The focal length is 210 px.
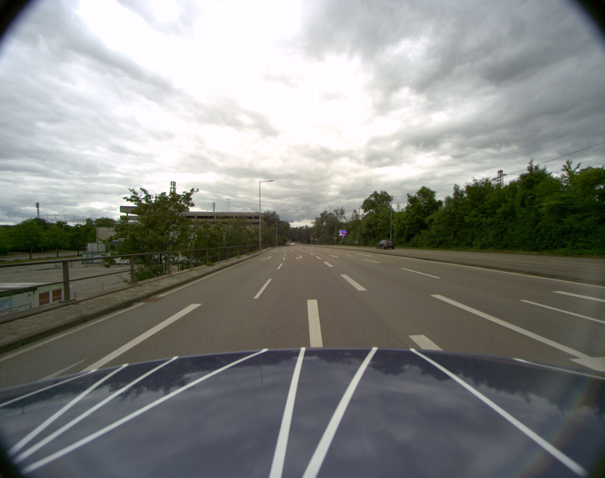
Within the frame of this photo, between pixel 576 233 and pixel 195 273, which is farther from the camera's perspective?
pixel 576 233

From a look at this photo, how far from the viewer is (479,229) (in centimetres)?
2170

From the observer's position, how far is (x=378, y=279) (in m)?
8.61

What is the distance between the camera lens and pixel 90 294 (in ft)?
82.5

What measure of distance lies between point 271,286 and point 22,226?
102480 millimetres

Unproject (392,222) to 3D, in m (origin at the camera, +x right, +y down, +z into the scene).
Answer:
(16.23, -3.42, 38.59)

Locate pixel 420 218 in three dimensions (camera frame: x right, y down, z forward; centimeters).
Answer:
(1766, -350, 3204)

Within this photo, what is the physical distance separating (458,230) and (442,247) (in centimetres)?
337

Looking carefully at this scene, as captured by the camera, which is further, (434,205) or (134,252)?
(434,205)

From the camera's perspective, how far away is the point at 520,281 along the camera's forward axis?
7468 mm

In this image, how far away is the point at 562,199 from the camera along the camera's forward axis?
15667mm

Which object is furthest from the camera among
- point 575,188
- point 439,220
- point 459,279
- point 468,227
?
point 439,220

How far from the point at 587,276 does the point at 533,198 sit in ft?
64.3

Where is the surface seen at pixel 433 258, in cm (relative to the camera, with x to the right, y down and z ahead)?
(937, 121, 1539)

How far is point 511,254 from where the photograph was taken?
56.8 feet

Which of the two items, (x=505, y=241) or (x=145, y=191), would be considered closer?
(x=145, y=191)

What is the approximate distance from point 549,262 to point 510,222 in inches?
324

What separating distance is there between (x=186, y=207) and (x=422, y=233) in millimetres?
33111

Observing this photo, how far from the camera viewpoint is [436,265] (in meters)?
12.4

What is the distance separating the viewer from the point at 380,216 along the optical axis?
4167 cm

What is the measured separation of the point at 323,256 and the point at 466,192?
59.2 feet

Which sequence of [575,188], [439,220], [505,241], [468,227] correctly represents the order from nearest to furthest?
[575,188], [505,241], [468,227], [439,220]

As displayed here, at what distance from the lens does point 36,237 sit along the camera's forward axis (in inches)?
2726
